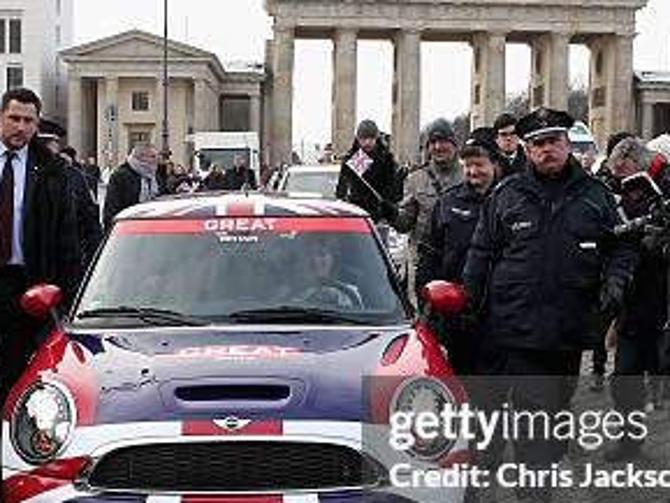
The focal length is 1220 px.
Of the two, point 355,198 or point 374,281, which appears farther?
point 355,198

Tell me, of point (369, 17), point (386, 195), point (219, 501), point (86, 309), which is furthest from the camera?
point (369, 17)

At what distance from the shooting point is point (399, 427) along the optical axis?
16.2 feet

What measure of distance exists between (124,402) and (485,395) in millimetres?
3445

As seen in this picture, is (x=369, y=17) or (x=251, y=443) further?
(x=369, y=17)

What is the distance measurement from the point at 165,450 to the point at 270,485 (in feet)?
1.39

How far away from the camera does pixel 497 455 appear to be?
8.17 metres

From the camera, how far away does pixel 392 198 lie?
12763 mm

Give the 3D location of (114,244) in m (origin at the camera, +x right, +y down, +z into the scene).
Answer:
(-1.16, -0.04, 6.34)

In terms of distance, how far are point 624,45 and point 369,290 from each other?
7871cm

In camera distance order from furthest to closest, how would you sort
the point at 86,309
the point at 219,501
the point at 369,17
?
the point at 369,17
the point at 86,309
the point at 219,501

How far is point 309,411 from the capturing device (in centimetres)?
479

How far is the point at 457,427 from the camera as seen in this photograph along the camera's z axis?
5.16m

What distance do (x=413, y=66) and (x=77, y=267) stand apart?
72.6 meters

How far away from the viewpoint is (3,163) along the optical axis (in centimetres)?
801

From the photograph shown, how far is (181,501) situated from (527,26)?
77622 mm

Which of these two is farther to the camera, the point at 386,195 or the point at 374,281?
the point at 386,195

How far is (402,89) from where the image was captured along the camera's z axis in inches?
3159

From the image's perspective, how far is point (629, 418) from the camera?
31.2ft

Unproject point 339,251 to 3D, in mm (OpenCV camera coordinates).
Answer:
(21, 0, 6251)

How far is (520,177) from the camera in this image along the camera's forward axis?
23.2 feet

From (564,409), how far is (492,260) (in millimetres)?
964

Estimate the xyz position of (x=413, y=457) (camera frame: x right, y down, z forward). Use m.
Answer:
(0.31, 0.82, 4.90)
